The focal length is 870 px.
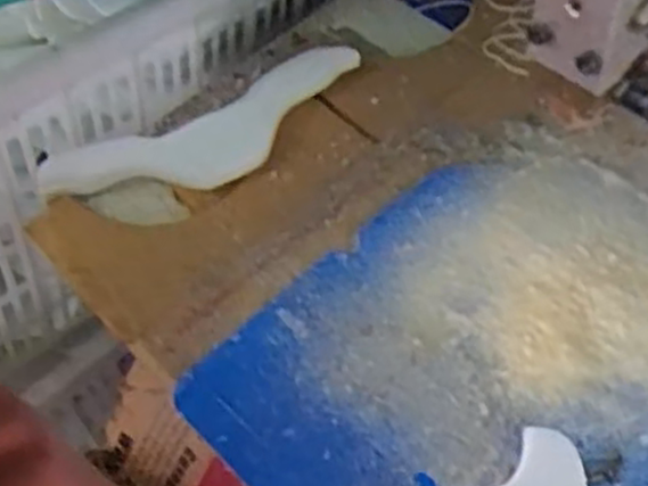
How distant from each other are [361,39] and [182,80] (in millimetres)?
169

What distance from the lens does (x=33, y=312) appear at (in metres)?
0.807

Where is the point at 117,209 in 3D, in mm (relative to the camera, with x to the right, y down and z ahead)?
(-159, -25, 662)

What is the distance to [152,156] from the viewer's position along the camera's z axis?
0.636m

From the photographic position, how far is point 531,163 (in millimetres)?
639

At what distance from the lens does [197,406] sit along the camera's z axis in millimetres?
543

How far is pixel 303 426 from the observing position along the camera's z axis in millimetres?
529

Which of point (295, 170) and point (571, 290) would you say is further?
point (295, 170)

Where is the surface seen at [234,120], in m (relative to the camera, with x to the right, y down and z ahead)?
(-0.068, -0.093, 0.650)

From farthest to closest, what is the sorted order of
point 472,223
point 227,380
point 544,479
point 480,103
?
point 480,103 > point 472,223 > point 227,380 > point 544,479

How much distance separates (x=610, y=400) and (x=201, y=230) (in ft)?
0.959

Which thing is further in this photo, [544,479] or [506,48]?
[506,48]

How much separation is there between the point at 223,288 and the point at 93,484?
209 millimetres

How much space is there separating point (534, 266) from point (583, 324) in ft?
0.162

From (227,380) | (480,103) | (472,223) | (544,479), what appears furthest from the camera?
(480,103)

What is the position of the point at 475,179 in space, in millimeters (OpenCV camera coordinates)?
(109, -46, 630)

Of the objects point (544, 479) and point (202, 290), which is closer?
point (544, 479)

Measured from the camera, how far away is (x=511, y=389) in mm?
538

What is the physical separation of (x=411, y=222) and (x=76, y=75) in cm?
26.4

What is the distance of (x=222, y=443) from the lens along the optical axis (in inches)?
20.79

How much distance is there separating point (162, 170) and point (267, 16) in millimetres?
235

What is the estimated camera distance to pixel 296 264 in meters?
0.600

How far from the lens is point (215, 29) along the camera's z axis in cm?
72.7
